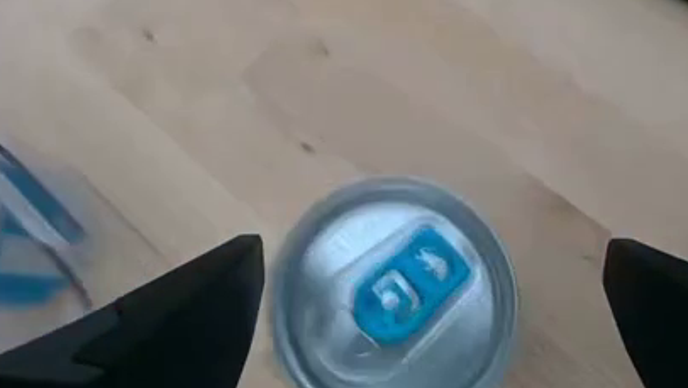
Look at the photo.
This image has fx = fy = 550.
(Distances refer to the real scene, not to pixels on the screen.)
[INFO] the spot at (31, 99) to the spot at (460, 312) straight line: 0.280 m
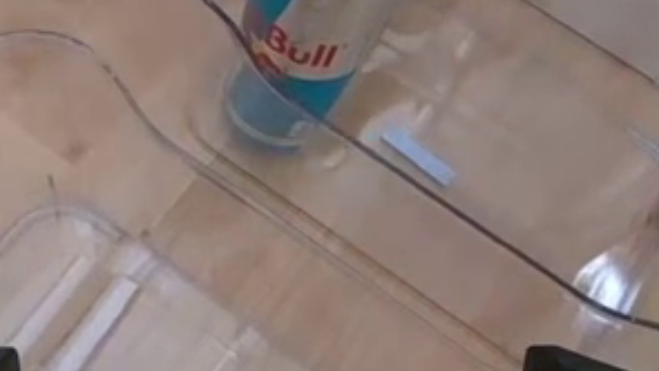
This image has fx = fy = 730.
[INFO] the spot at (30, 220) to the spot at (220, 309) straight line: 0.093 m
